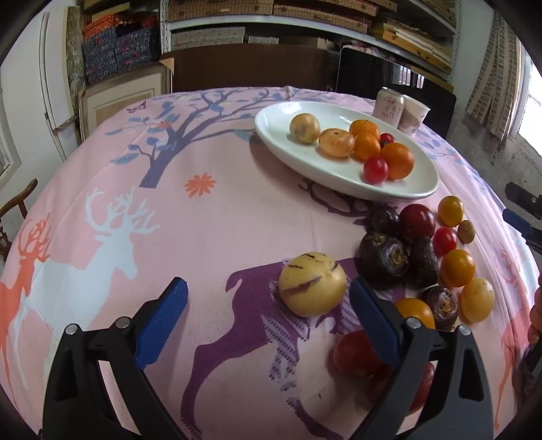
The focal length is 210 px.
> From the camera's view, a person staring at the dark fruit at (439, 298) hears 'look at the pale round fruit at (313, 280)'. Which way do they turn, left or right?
Left.
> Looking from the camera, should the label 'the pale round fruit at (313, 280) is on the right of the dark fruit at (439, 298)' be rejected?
Yes.
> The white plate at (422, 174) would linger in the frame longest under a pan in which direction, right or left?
Right.
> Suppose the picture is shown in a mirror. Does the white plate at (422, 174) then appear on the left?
Yes.
